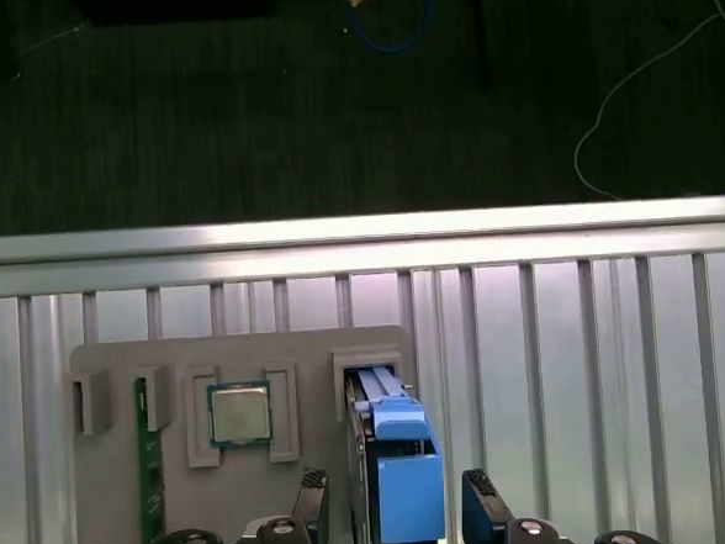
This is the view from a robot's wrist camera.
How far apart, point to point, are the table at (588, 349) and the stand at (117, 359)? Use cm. ~29.7 cm
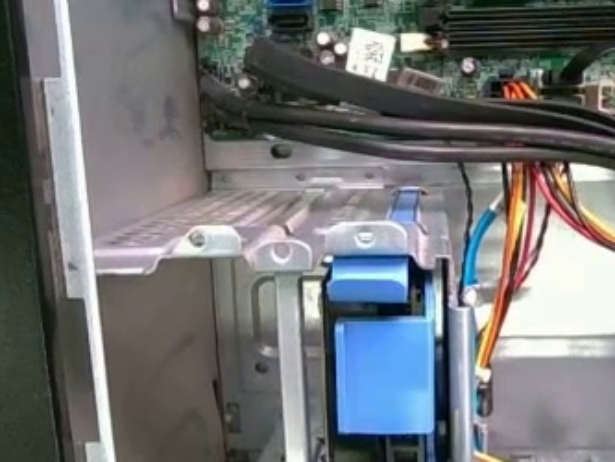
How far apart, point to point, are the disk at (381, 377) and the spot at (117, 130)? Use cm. ~12.1 cm
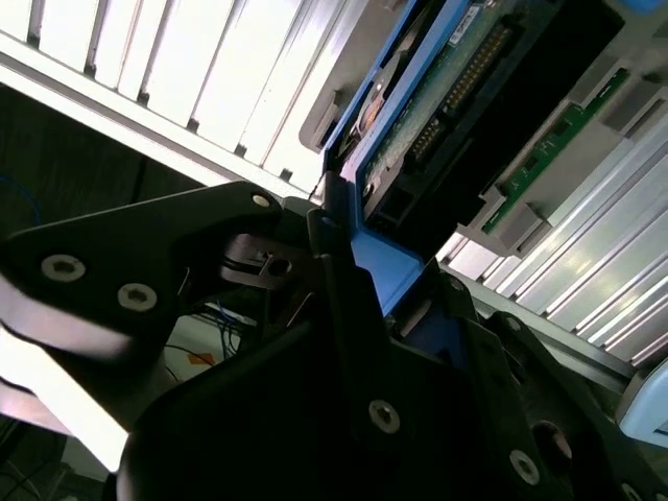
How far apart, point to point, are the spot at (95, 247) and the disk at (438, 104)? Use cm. ~8.8 cm
